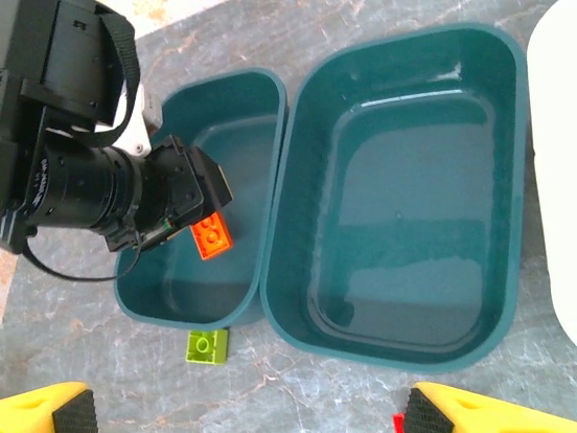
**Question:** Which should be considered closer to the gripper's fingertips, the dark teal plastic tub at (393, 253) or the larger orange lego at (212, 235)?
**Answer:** dark teal plastic tub

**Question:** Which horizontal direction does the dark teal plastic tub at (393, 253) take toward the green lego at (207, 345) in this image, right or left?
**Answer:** left

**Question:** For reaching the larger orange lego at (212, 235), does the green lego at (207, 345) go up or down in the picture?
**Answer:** up

